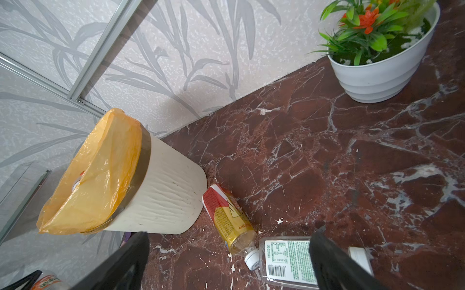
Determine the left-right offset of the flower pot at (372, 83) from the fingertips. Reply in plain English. I'd say 244 mm right.
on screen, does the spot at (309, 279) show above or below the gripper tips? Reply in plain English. The spot at (309, 279) appears below the gripper tips in the image.
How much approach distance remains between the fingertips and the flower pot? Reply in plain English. Still 220 mm.
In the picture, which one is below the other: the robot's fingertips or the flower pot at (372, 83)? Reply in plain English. In the picture, the robot's fingertips are below the flower pot at (372, 83).
